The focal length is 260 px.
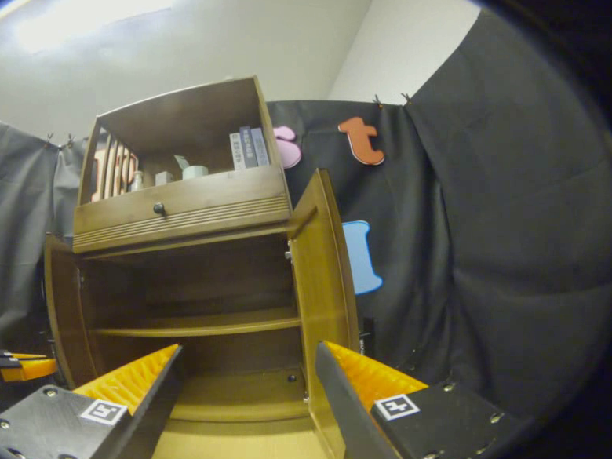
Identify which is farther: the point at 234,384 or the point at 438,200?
the point at 438,200

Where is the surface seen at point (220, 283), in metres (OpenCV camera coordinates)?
(-0.290, 0.212, 0.804)

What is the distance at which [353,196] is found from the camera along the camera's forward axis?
3.342 feet

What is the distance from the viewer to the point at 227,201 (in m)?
0.519

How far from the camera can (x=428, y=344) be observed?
2.935 feet

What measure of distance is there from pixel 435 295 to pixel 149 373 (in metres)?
1.073

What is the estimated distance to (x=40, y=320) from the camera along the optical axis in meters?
0.515

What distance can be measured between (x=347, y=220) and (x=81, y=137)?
1554 millimetres

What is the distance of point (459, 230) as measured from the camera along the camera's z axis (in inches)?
36.64

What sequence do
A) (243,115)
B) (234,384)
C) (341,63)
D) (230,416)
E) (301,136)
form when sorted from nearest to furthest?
1. (230,416)
2. (234,384)
3. (243,115)
4. (301,136)
5. (341,63)

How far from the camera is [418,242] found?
96.5 centimetres

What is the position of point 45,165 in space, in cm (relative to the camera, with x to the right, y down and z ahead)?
(-117.0, -38.6, 65.2)

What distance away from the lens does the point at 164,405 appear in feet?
0.249

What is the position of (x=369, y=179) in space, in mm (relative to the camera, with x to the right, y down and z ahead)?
(284, -244, 1053)

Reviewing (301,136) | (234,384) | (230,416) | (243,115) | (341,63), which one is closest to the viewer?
(230,416)

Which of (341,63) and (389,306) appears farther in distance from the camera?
(341,63)

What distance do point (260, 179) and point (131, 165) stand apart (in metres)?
0.735

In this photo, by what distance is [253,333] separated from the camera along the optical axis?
779 mm

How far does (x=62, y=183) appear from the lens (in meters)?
0.728

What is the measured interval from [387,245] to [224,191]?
2.272 ft

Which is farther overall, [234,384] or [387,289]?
[387,289]

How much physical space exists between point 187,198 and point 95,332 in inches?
17.75

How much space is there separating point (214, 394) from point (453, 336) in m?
1.001
